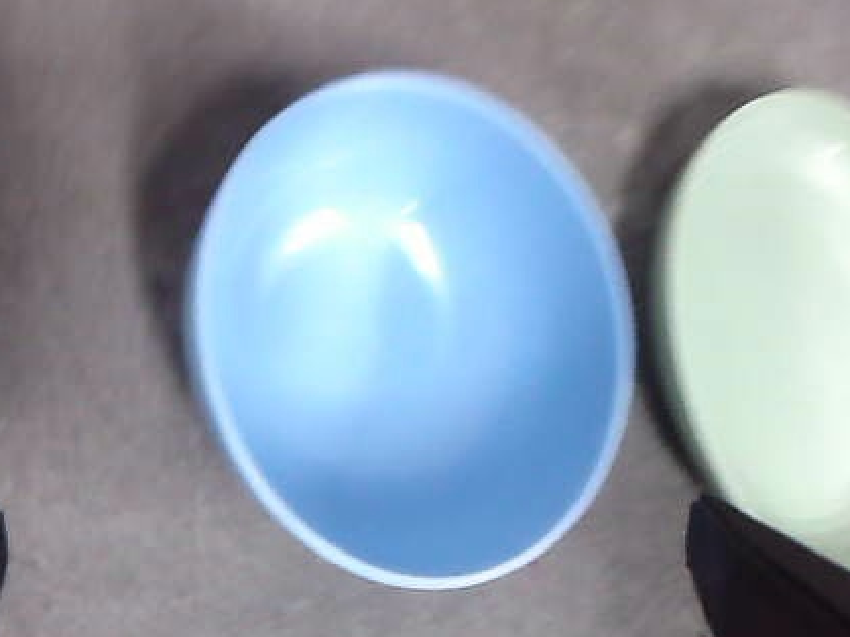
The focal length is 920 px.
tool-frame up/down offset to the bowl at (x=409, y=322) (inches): down: 1.5
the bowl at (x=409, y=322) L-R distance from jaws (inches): right: 0.7
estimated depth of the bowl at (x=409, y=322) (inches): 11.7
